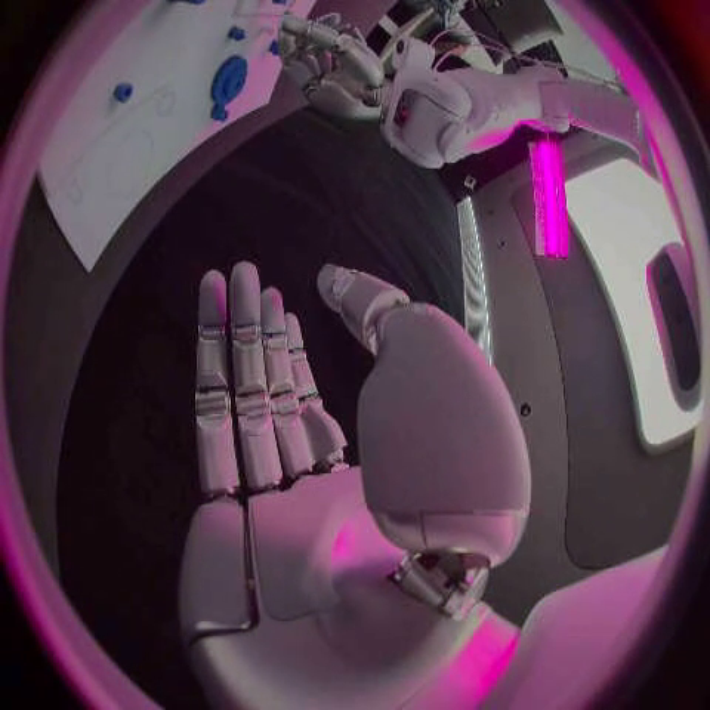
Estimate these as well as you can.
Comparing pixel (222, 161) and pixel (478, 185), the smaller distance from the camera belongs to pixel (222, 161).
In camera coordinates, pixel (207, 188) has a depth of 265 mm.
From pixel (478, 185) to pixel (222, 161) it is 3305 mm.
